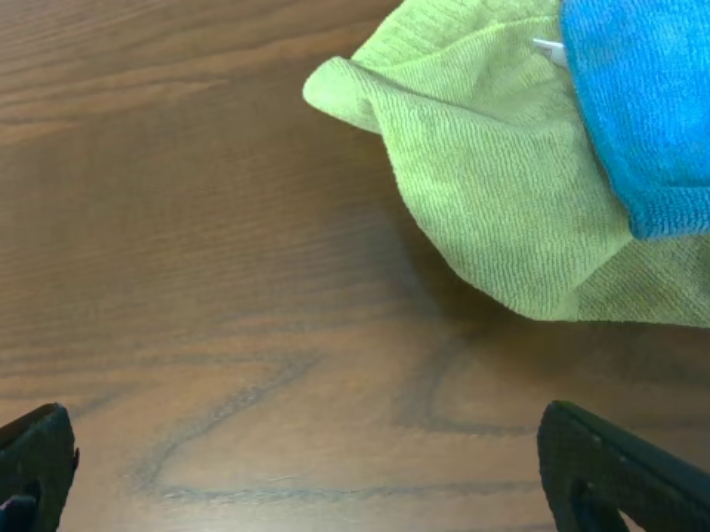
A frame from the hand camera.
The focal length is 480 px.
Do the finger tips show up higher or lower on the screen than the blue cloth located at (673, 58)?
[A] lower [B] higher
[A]
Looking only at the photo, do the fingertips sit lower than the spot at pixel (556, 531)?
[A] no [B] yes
[A]
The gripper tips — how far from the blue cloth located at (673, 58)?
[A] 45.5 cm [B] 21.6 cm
[B]
